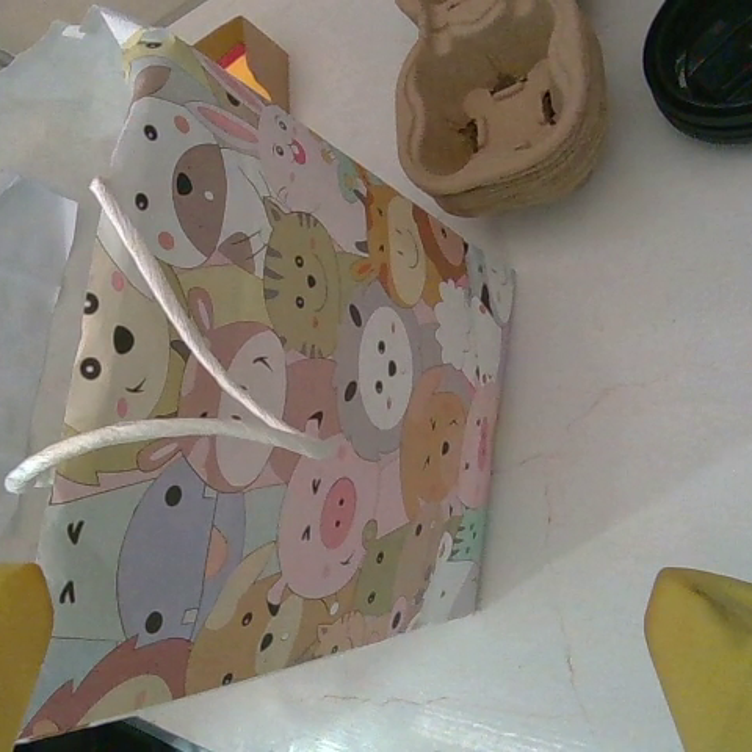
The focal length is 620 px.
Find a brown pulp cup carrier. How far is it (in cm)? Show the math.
Location: (502, 93)
Endpoints: (397, 108), (605, 108)
Size in the image = 605 - 397 = 208 px
True size ≈ 11.0 cm
Depth = focal length * true size / size in the image = 620 * 11.0 / 208 = 32.8 cm
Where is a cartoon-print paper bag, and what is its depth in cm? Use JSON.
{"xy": [209, 563], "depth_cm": 17.0}
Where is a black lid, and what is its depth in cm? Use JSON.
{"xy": [738, 69], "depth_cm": 29.4}
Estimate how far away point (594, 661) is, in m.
0.312
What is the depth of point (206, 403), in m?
0.155
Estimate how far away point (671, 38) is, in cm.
30.4
